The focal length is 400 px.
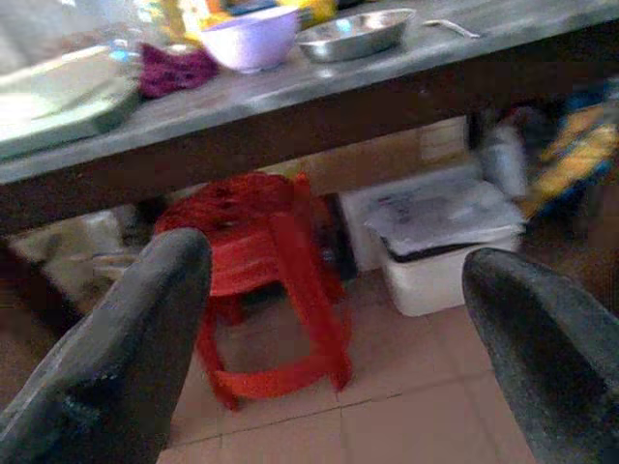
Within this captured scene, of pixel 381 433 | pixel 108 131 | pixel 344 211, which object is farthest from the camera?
pixel 344 211

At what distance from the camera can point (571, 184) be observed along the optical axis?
917 millimetres

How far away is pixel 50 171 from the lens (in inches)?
18.09

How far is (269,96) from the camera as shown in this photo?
43.2cm

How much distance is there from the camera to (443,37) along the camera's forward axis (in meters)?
0.466

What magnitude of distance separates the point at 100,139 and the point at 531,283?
18.74 inches

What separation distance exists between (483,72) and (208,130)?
33.8 centimetres

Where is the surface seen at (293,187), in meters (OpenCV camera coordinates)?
(-0.040, -0.094, 0.797)

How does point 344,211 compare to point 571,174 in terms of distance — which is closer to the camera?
point 571,174

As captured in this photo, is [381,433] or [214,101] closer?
[214,101]

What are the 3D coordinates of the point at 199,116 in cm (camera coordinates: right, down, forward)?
(-12.5, -12.9, 43.2)

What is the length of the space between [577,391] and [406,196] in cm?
97.4

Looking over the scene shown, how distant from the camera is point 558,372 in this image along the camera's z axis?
0.220ft

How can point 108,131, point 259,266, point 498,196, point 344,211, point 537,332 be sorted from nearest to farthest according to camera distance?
point 537,332, point 108,131, point 259,266, point 498,196, point 344,211

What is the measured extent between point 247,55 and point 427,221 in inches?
22.58

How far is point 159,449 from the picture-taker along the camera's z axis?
0.074 m

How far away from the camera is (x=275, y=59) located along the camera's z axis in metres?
0.525

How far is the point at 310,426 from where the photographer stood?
34.14 inches

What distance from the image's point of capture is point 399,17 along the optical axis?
50.6 centimetres

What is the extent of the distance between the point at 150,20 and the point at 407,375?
1015 mm

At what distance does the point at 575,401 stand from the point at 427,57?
1.422 feet

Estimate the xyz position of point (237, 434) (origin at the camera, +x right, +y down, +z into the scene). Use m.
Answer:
(-0.172, 0.456, 0.890)

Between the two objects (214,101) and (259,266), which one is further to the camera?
(259,266)
